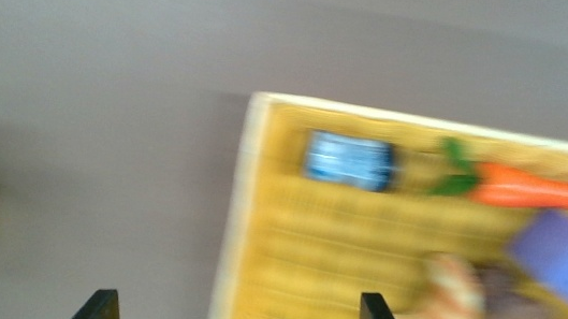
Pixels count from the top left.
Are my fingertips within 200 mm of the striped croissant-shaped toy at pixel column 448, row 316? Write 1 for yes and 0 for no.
0

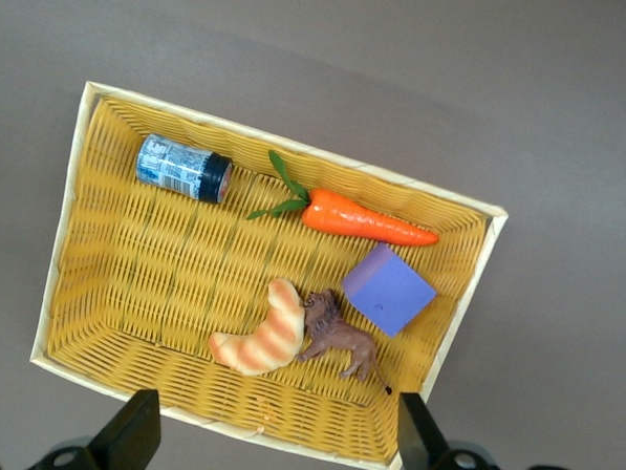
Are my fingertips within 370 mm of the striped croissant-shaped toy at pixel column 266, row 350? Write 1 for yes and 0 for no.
1

